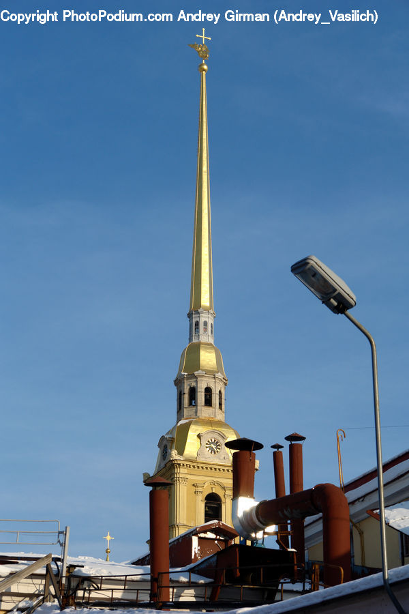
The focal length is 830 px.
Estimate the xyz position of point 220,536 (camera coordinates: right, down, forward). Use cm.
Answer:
(76, 1085, 3931)

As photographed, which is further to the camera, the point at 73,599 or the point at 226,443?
the point at 226,443

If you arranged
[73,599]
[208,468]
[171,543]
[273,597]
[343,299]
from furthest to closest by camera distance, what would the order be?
[208,468] → [171,543] → [273,597] → [73,599] → [343,299]

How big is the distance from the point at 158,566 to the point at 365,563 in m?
7.17

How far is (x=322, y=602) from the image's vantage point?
47.0ft

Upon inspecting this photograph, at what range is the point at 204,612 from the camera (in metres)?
20.4

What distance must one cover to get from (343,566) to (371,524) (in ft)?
20.7

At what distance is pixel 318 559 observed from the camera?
111ft

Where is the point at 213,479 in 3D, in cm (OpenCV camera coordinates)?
(72, 1343, 6488)

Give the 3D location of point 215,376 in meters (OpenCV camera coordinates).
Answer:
(0.90, 5.87, 70.50)

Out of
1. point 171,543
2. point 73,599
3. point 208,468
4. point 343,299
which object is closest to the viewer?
point 343,299

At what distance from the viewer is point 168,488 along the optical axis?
6531cm

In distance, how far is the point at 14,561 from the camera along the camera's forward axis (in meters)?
28.8

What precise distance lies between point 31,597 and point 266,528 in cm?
912

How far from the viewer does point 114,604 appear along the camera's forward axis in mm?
22656

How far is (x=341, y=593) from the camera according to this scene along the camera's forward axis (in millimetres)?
13930

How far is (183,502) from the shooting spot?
63.0 metres

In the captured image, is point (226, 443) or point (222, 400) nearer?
point (226, 443)

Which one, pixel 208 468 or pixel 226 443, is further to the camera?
pixel 208 468

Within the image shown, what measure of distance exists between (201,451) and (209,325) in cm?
1355

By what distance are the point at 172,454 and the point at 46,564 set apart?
137ft

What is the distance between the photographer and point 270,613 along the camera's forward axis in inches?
597

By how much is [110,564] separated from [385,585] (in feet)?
82.0
